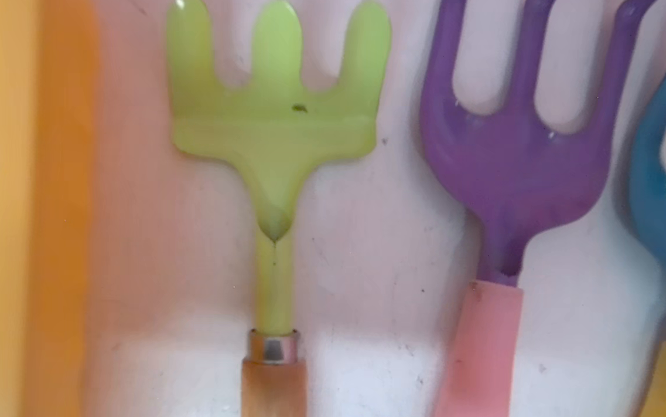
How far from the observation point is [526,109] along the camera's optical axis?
0.527 ft

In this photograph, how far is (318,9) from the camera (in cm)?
15.5

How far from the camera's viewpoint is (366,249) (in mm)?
152

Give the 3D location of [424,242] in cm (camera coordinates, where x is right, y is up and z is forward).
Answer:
(3.3, -1.3, 15.7)

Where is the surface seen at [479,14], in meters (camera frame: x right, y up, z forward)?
(0.053, 0.066, 0.166)

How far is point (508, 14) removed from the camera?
16.8cm

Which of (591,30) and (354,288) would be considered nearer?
(354,288)

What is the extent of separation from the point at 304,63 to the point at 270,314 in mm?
87

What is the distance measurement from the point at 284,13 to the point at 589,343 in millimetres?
161

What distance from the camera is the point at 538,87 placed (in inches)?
6.65

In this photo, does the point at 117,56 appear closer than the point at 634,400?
Yes

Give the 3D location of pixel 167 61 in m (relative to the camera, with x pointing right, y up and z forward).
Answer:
(-0.058, 0.047, 0.133)

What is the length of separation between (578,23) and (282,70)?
4.58 inches

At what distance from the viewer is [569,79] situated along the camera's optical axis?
0.171 metres

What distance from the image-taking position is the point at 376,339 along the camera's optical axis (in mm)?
151

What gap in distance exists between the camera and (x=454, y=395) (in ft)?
0.462

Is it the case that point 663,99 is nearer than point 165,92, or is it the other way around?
point 165,92

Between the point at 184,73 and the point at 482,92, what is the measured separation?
0.111 meters

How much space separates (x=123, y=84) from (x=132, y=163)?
0.088ft

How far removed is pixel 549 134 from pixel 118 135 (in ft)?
0.519

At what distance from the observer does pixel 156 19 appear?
144mm
